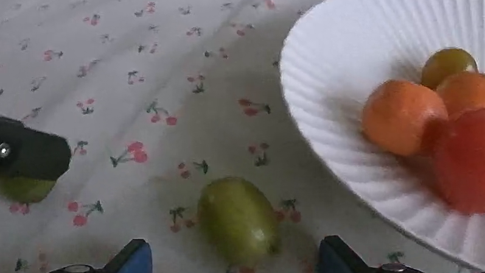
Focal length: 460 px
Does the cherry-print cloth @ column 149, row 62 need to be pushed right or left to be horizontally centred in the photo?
right
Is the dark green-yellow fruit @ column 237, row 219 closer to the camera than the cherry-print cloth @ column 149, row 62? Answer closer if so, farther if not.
closer
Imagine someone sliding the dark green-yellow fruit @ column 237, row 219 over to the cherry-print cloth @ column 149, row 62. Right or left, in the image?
left
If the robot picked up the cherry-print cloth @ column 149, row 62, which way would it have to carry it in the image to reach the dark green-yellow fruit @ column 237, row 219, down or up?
down
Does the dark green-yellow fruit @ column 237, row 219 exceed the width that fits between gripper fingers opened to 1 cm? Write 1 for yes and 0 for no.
1
